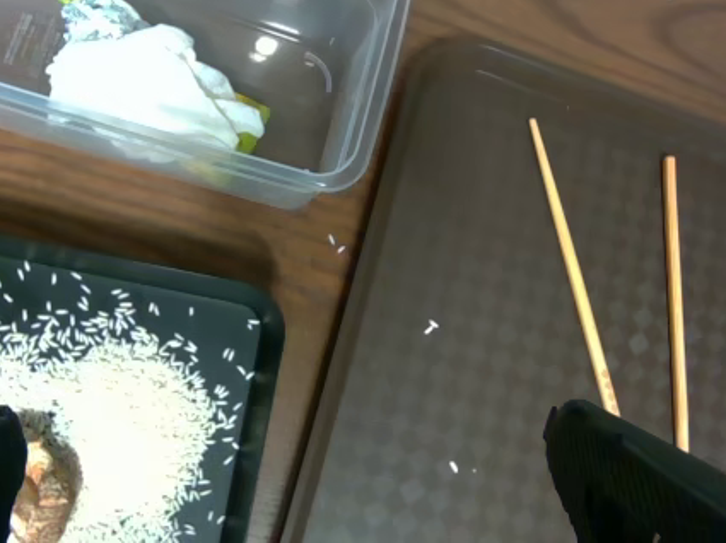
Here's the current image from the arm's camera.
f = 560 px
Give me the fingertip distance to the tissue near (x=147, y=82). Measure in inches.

It's 9.7 in.

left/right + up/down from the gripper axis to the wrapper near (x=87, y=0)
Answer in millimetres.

The gripper should go 107 mm left and 55 mm up.

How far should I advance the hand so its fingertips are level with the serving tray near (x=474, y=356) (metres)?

0.207 m from the fingertips.

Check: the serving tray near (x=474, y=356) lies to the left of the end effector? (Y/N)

N.

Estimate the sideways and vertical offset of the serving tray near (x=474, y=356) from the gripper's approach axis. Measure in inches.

It's 4.6 in right and 5.8 in down.

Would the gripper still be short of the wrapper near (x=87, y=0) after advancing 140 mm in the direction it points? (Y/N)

Y.

